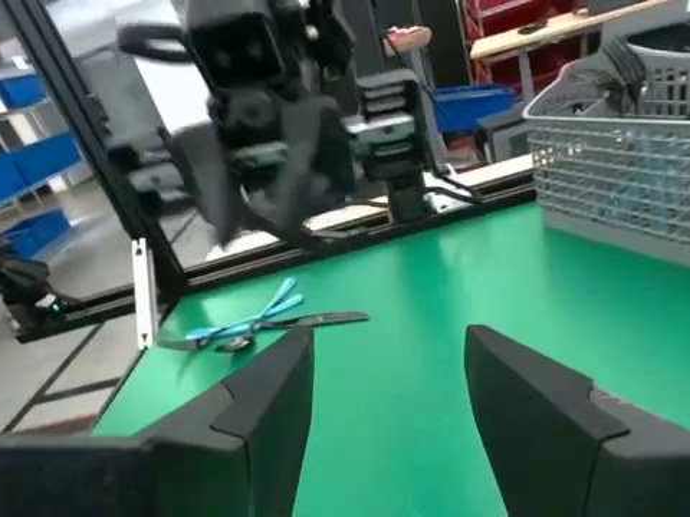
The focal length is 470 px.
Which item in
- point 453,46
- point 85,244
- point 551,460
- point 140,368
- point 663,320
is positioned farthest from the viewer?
point 85,244

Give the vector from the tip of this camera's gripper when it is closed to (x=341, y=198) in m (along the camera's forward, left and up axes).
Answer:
(0.161, 0.013, 0.054)

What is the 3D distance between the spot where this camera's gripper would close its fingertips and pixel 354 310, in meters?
0.401

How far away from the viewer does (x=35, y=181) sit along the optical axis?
361.9 centimetres

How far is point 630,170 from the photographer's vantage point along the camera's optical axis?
0.412m

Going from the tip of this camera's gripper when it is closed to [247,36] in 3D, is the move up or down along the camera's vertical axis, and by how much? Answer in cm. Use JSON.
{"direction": "up", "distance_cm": 13.4}

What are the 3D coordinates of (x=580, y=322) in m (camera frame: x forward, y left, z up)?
(0.384, -0.195, -0.053)

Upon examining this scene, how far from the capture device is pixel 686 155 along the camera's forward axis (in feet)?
1.191

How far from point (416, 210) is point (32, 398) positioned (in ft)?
8.328

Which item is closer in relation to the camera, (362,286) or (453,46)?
(362,286)

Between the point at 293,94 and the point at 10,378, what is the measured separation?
3122 millimetres

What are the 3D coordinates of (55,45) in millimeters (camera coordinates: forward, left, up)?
(536, 335, 247)

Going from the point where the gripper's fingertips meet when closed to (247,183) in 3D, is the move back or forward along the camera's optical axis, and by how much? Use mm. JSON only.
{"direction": "forward", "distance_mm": 171}

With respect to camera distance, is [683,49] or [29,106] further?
[29,106]

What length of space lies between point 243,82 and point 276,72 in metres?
0.020

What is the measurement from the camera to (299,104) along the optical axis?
248mm

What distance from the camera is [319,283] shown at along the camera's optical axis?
1.933ft

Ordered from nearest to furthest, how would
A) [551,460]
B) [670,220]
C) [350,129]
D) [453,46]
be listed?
[551,460] < [350,129] < [670,220] < [453,46]

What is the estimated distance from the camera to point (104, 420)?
0.467 metres

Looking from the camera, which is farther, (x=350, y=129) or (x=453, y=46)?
(x=453, y=46)

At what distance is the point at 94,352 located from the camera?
2.605 m

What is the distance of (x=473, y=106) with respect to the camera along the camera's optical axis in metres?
2.874

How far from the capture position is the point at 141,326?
602 mm

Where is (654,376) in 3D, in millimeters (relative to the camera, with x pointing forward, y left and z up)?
(316, -213, -82)

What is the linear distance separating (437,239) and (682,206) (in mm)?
270

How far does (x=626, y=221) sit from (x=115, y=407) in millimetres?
545

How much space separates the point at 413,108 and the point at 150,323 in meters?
0.476
